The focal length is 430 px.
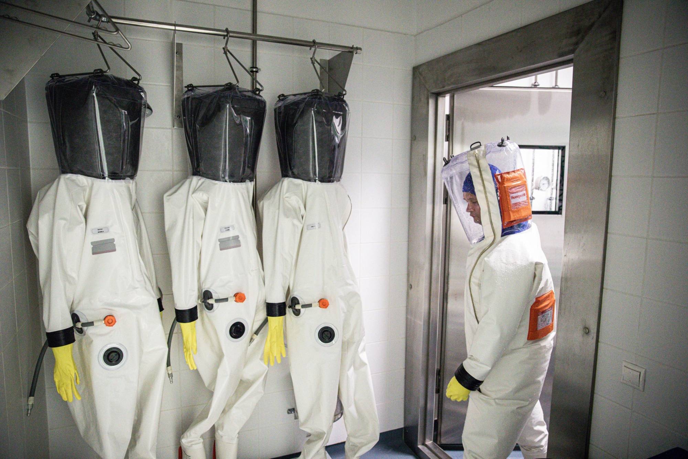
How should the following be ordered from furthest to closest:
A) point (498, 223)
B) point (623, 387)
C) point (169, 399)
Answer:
point (169, 399)
point (498, 223)
point (623, 387)

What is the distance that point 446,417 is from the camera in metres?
2.67

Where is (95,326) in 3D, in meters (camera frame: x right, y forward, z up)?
(-0.93, 1.61, -0.36)

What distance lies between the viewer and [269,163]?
7.29 feet

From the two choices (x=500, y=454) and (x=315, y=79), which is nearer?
(x=500, y=454)

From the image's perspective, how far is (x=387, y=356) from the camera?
8.61ft

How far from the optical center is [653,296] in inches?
54.7

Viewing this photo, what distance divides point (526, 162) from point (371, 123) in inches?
40.3

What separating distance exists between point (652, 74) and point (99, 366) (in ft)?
7.13

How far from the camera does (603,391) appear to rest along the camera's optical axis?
153 centimetres

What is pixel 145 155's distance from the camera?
2.00 m

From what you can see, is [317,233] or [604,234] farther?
[317,233]

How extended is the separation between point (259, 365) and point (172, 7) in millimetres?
1715

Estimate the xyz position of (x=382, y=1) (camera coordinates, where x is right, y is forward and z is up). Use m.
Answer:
(0.22, 2.39, 1.27)

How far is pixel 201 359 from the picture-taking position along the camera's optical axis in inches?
76.5

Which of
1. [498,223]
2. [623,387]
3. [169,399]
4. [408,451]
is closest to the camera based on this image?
[623,387]

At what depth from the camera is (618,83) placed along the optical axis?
1.45 metres

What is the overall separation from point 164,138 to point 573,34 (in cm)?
177

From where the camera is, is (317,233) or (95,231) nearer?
(95,231)

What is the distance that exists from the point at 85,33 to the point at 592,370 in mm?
2466

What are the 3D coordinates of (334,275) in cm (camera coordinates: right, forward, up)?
(-4, 203, -22)

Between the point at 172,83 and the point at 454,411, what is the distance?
2443mm

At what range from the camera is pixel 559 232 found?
8.89 feet
